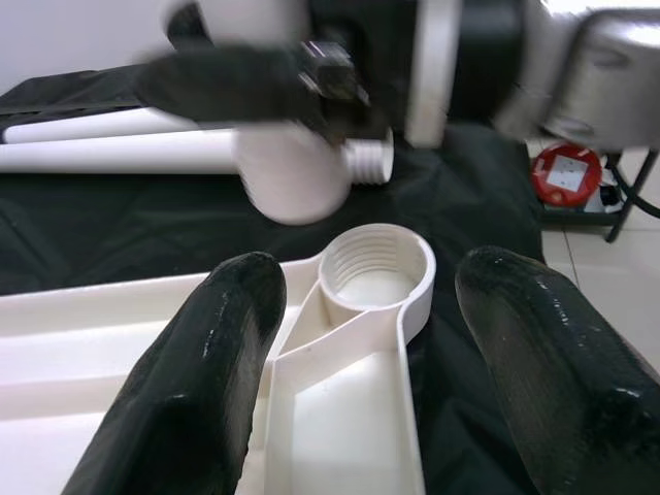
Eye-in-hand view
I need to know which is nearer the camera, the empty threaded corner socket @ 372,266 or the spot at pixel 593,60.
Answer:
The spot at pixel 593,60 is closest.
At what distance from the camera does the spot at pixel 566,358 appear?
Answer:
I'd say 6.1 cm.
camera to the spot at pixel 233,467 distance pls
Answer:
Approximately 6.7 cm.
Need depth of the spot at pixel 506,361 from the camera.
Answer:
The spot at pixel 506,361 sits about 7.7 cm away.
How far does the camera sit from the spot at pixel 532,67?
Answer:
11.7 cm.
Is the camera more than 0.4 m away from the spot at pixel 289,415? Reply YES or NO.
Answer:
NO
